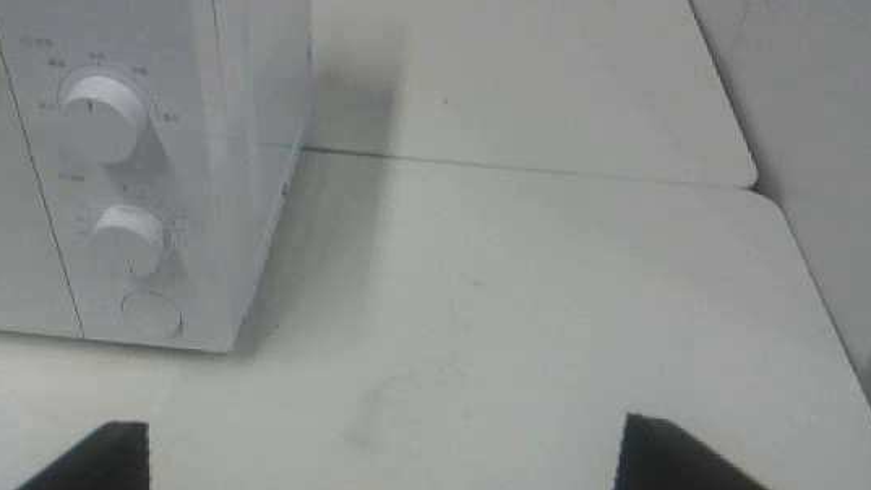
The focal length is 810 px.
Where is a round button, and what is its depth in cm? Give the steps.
Location: (153, 315)
Opposite edges: (124, 315), (180, 315)
Apparent size = 180 - 124 = 56 px
Physical size ~ 3.4 cm
Distance from the camera = focal length * physical size / apparent size = 810 * 3.4 / 56 = 49.2 cm
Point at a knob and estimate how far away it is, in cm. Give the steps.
Location: (107, 119)
Opposite edges: (82, 155), (123, 83)
Apparent size = sqrt((123 - 82)**2 + (155 - 83)**2) = 83 px
Physical size ~ 3.9 cm
Distance from the camera = focal length * physical size / apparent size = 810 * 3.9 / 83 = 38.1 cm
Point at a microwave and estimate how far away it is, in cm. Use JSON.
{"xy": [88, 75], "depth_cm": 37.2}
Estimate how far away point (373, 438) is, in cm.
47.7
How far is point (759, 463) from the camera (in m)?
0.479
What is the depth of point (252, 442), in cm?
47.2
